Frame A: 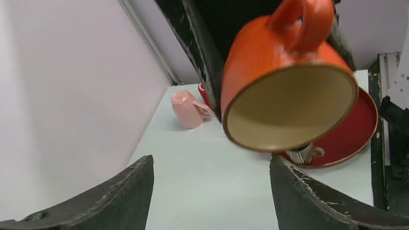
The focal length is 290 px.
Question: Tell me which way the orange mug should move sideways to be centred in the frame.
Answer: left

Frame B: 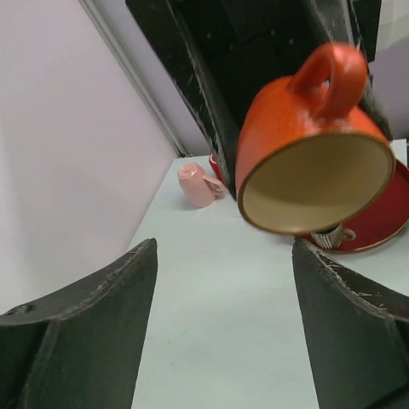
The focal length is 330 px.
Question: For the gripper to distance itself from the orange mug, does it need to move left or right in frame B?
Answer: left

